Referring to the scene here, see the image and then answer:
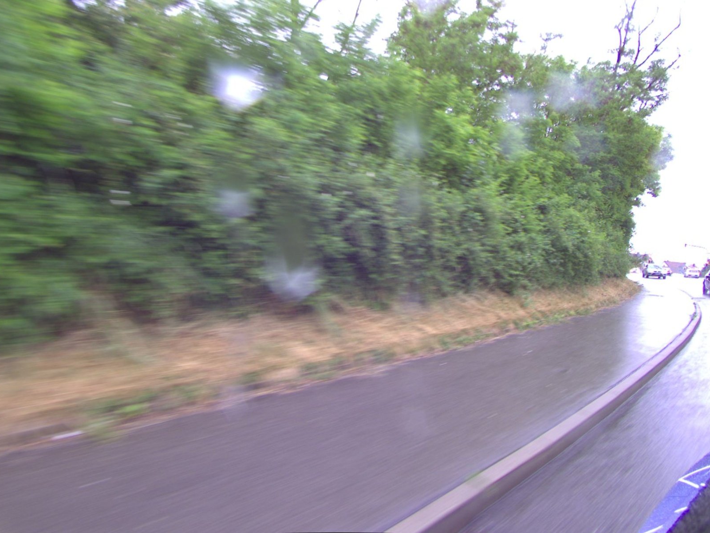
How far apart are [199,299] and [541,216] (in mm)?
8485

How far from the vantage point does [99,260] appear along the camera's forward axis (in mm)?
4094

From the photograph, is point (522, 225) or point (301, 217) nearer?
point (301, 217)

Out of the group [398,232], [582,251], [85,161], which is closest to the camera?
[85,161]

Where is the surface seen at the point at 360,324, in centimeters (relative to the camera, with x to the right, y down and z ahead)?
(8, 81, 638)

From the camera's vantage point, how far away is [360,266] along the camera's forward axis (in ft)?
23.8

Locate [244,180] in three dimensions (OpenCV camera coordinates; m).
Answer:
(-1.30, -0.97, 5.11)

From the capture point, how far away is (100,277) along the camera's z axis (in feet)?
14.0

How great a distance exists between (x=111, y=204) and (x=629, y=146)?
21123 mm

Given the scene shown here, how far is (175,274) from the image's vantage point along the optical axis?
4.56 m

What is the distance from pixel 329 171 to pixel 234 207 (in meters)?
1.54

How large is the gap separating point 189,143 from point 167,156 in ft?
1.32

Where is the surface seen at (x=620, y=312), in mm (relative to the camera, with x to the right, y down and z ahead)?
(7271, 1215, 12373)

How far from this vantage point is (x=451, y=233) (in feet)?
26.7

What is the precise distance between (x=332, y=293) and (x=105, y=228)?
316 cm

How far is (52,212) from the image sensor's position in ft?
13.0

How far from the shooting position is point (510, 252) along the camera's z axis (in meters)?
9.99

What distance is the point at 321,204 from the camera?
5971 mm

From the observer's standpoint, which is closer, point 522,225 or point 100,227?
point 100,227

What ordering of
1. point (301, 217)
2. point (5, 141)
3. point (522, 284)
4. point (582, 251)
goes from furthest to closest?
point (582, 251) → point (522, 284) → point (301, 217) → point (5, 141)

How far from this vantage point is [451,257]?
8.13m

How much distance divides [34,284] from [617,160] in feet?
73.1

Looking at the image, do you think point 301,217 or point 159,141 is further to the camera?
point 301,217
